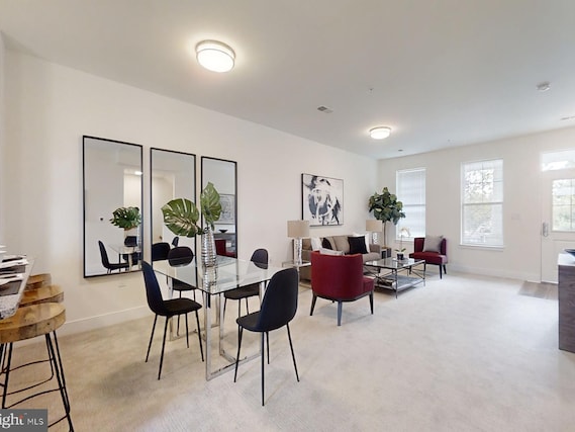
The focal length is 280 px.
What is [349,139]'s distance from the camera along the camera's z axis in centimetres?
570

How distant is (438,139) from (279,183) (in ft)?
11.3

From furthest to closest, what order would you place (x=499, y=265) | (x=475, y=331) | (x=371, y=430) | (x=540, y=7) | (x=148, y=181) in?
(x=499, y=265)
(x=148, y=181)
(x=475, y=331)
(x=540, y=7)
(x=371, y=430)

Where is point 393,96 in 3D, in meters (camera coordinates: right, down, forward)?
(1.43, -1.60, 3.64)

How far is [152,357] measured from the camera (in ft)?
8.49

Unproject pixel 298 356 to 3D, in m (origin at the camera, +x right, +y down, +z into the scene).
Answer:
(0.11, 1.29, 2.54)

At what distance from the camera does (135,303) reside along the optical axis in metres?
3.56

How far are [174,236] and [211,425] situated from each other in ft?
8.45

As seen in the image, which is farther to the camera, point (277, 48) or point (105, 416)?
point (277, 48)

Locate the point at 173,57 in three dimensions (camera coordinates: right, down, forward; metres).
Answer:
(-1.14, -1.60, 2.85)

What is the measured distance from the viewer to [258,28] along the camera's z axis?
2.40 meters

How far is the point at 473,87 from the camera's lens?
10.9 feet

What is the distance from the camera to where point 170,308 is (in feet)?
7.82

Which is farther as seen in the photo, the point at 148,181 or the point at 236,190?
the point at 236,190

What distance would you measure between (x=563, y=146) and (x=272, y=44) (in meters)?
5.71

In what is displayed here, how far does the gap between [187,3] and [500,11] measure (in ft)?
8.03

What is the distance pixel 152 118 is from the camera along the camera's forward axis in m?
3.68

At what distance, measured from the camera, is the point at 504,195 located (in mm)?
5558

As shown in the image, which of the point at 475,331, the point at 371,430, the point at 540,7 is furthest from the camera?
the point at 475,331

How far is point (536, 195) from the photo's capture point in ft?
16.9

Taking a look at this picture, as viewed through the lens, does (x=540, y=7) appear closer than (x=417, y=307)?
Yes

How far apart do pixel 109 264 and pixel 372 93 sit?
3.87 meters

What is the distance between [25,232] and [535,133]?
7928 millimetres
